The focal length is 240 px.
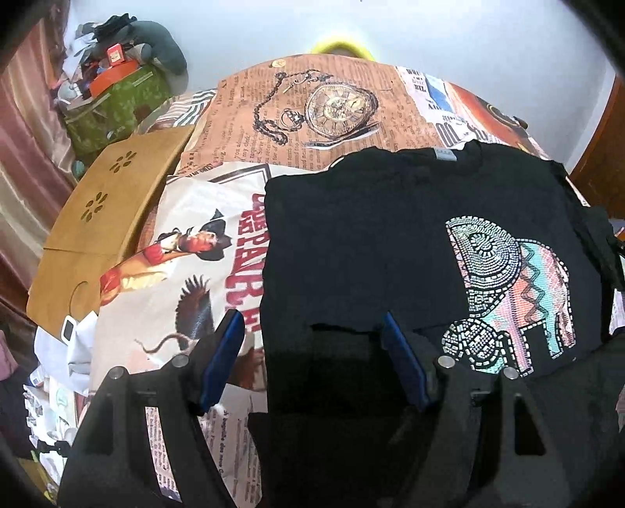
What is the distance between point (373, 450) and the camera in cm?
8.8

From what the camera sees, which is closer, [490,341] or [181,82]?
[490,341]

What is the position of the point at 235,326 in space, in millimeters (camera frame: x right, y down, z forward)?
(-34, 33, 99)

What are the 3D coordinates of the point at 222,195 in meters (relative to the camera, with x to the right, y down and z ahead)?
(-0.111, -0.069, 0.273)

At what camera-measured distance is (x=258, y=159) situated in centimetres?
31.3

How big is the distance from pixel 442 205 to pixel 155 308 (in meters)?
0.265

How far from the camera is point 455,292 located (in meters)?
0.143

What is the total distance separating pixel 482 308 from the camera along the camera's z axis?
0.446 ft

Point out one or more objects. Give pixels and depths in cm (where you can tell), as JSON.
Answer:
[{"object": "black T-shirt", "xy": [370, 241], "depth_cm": 17.8}, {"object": "bedspread", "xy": [313, 113], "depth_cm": 37.3}, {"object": "green bag", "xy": [117, 101]}, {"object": "wooden lap table", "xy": [105, 210]}]

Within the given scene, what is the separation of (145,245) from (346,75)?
48.9cm

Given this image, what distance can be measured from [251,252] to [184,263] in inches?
2.59

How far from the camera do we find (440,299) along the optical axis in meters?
0.142

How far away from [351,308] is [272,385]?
0.067 metres

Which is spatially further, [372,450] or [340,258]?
[340,258]

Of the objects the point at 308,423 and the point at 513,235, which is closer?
the point at 308,423

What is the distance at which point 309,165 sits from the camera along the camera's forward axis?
33.2 cm

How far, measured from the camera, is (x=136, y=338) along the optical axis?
142 mm

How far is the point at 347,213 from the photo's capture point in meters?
0.202
